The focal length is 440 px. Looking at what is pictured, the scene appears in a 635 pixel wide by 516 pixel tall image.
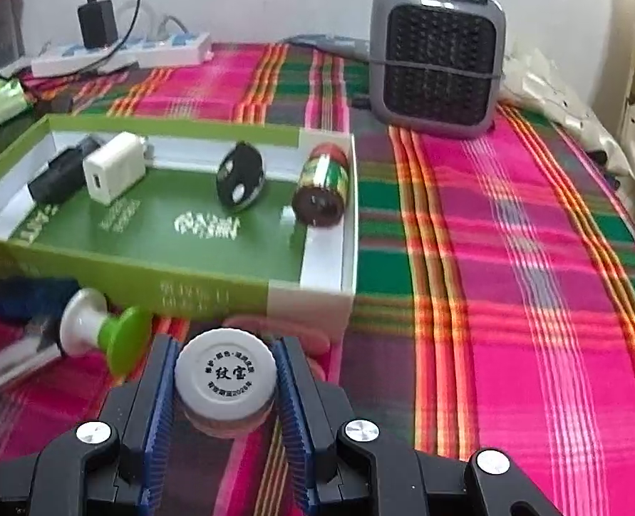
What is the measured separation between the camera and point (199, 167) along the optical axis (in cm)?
30.2

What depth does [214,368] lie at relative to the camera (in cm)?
10.9

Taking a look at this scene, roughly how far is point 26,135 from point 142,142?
0.300 ft

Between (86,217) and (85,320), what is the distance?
0.352 feet

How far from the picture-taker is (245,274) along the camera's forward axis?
23.6 centimetres

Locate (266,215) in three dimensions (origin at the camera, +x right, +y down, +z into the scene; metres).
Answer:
(-0.032, -0.026, 0.271)

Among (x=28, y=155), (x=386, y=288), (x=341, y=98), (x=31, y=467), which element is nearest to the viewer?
(x=31, y=467)

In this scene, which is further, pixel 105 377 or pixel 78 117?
pixel 78 117

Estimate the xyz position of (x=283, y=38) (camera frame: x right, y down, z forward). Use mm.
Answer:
(-39, -321, 586)

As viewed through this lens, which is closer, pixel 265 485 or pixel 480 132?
pixel 265 485

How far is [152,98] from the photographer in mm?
397

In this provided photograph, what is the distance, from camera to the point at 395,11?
312 millimetres

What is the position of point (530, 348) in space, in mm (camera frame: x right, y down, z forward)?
(117, 48, 213)

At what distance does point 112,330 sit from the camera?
173mm

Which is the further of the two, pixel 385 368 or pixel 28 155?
pixel 28 155

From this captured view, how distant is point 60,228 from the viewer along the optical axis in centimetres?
24.4

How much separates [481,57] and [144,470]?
1.205 feet

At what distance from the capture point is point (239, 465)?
0.529 ft

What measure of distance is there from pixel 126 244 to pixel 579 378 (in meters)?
0.27

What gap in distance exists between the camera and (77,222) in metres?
0.25

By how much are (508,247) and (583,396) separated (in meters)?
0.11

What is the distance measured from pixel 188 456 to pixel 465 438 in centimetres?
11.9

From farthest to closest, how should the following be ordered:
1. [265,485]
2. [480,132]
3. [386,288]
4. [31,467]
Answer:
[480,132]
[386,288]
[265,485]
[31,467]
